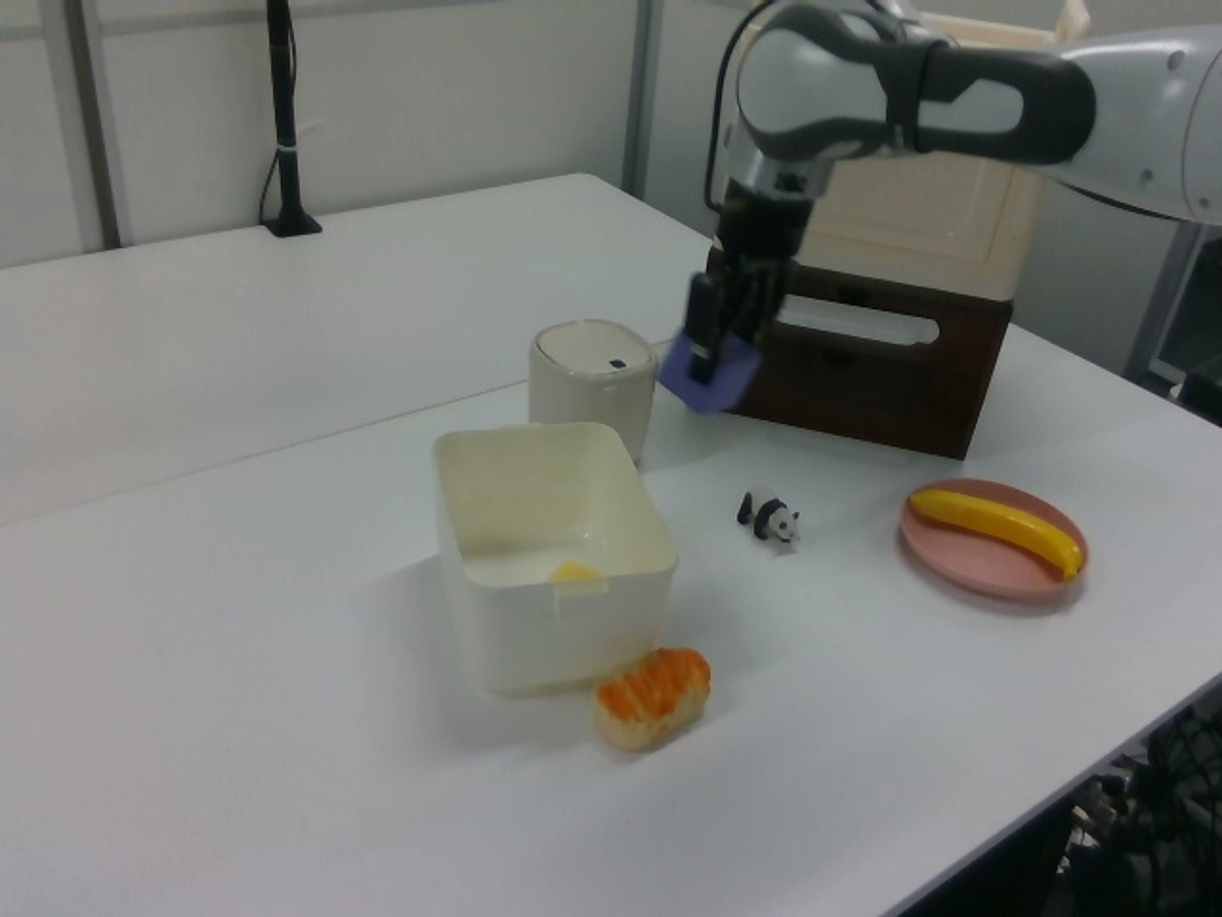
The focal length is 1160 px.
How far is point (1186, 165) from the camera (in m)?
0.64
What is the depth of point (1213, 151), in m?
0.62
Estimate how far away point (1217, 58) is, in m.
0.63
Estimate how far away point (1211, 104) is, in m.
0.62
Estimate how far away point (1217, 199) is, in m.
0.64
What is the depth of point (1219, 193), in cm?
63.3
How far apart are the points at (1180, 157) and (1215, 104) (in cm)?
3.2
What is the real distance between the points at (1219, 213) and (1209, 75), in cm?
7.4
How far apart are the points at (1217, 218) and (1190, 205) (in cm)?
1.6
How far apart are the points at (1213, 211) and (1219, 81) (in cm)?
7.0
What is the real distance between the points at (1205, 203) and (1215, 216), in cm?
1.2
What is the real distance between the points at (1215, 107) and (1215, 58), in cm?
3.1
